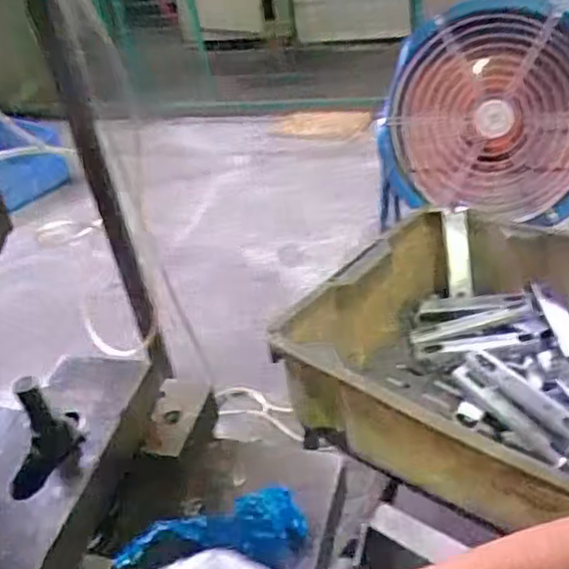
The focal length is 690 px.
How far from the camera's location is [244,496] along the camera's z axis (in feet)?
1.856

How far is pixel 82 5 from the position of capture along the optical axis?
8.358 ft

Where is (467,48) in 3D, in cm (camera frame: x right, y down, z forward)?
(35.2, -45.4, 130.6)

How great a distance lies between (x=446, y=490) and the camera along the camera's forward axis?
74.4 cm

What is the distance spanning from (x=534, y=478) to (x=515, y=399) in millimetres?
220

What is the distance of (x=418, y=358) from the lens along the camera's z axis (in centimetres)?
92.2

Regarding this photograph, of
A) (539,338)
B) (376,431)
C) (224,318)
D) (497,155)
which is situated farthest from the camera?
(224,318)

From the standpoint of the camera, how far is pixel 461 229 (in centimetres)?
96.1

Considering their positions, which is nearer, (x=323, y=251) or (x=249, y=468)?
(x=249, y=468)

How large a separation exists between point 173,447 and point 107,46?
243.1cm

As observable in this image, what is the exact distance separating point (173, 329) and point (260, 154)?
1151 millimetres

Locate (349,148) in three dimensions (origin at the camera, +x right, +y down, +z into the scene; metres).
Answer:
(0.269, -0.563, 2.848)

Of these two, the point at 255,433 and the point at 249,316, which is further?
the point at 249,316

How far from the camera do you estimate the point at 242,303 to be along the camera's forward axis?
2074 mm

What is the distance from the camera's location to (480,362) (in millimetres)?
862

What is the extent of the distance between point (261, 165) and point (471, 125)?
1535 mm

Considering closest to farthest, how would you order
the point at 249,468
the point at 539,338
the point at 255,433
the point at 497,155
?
the point at 249,468, the point at 539,338, the point at 497,155, the point at 255,433

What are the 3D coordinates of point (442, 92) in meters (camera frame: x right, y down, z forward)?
(0.306, -0.371, 1.315)

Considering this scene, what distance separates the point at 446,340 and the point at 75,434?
1.808 feet

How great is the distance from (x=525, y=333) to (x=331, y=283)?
26.3 centimetres

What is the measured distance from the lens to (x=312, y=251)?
2.280 metres

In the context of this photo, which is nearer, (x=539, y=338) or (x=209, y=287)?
(x=539, y=338)

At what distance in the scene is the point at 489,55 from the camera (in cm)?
131.1
